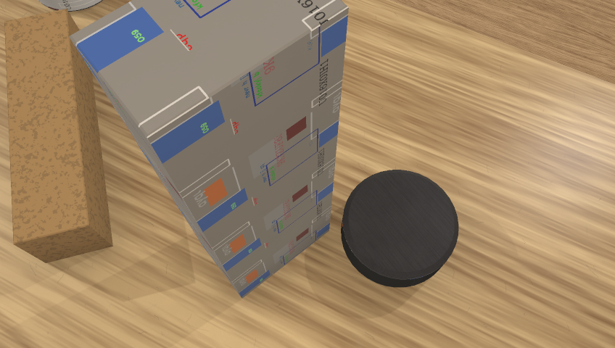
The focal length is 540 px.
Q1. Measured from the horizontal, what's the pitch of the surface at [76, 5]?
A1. 90 degrees

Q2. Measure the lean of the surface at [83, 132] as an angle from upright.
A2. 0 degrees

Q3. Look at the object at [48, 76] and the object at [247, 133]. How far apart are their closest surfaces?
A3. 7 cm

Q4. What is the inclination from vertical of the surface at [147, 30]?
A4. 90 degrees

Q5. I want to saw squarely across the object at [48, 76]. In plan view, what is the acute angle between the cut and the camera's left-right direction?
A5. 14 degrees

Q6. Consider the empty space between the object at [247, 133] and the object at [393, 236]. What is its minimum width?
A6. 1 cm

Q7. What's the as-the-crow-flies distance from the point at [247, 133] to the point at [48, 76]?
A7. 29 cm

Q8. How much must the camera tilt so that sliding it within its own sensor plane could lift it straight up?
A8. 65 degrees

